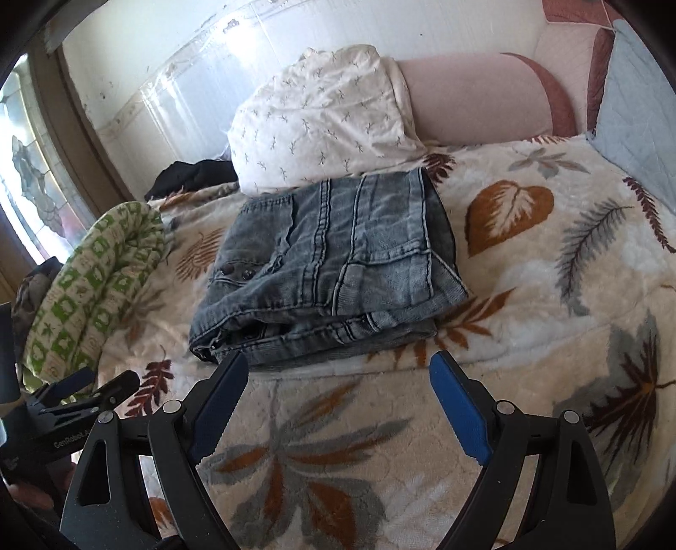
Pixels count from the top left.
<question>What's the as-the-crow-flies distance from the spot at pixel (x=417, y=408) to the spot at pixel (x=338, y=369) in centimeters? No need to be exact. Just the number.</question>
<answer>6</answer>
<question>What's the as-the-crow-flies distance from the spot at pixel (x=415, y=345) to the spot at pixel (x=132, y=381) in centimeters? No need to be exact. Just the number.</question>
<answer>22</answer>
<question>What's the as-the-crow-flies distance from the spot at pixel (x=354, y=134) to the spot at pixel (x=208, y=309) in centimeters? No need to be exact. Just the number.</question>
<answer>37</answer>
<question>Relative to the camera, is the spot at pixel (x=132, y=381) nearer than the spot at pixel (x=354, y=134)? (yes/no)</question>
<answer>Yes.</answer>
<question>Which one is closer to the lens, the spot at pixel (x=338, y=369) or the spot at pixel (x=417, y=408), in this image?</question>
<answer>spot at pixel (x=417, y=408)</answer>
<question>I need to know: is the spot at pixel (x=415, y=345) over 37 cm from the camera? (yes/no)</question>
<answer>No.</answer>
<question>Tell me how far into the scene the spot at pixel (x=347, y=314) sits, measured from the camera. Measure in centimeters. No need to be exact. Just the number.</question>
<answer>17</answer>
